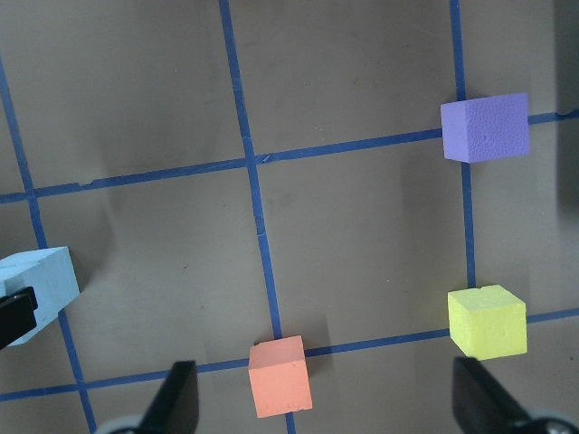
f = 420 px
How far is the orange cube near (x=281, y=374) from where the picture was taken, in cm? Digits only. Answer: 44.6
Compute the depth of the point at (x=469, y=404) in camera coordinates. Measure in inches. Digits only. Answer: 5.1
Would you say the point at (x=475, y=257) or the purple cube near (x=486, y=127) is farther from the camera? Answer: point at (x=475, y=257)
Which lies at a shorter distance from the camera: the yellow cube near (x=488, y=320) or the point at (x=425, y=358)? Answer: yellow cube near (x=488, y=320)
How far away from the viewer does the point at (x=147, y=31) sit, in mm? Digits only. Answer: 432
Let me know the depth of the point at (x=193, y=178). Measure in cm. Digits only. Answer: 46.3
